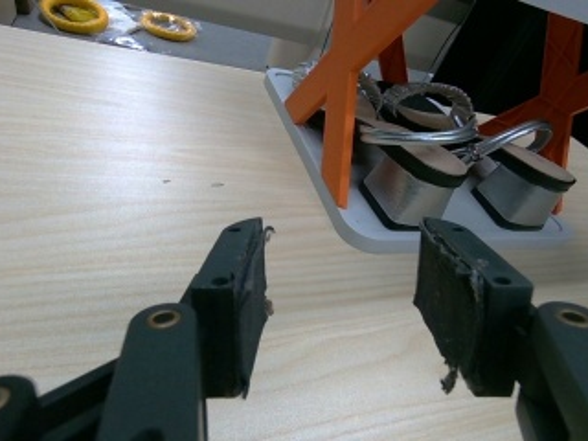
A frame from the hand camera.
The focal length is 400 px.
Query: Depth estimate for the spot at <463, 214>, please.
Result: 0.323 meters
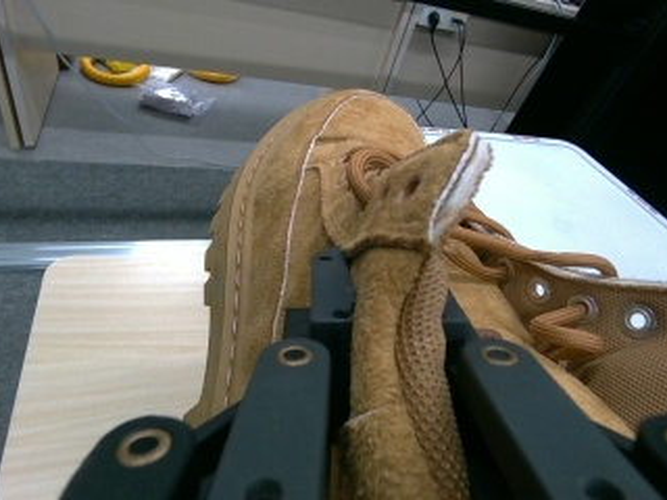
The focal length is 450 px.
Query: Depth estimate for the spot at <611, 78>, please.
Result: 1.219 meters
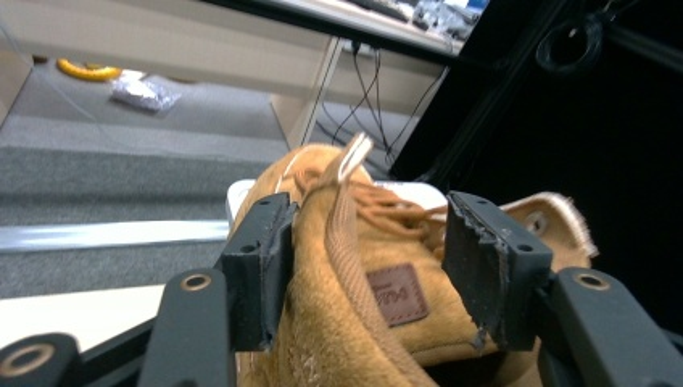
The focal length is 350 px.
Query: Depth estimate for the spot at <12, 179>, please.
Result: 1.135 meters
